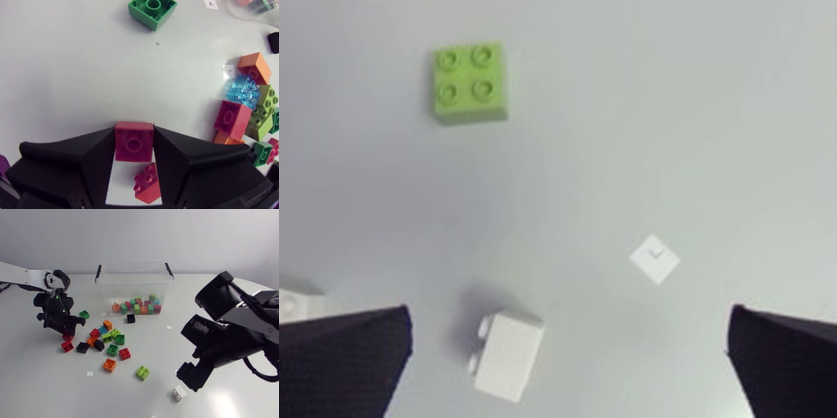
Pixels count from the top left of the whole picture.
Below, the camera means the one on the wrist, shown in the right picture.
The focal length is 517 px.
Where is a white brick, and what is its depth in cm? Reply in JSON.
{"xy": [511, 353], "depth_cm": 19.4}
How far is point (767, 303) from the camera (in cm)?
22.7
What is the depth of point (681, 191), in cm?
23.6
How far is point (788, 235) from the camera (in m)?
0.233
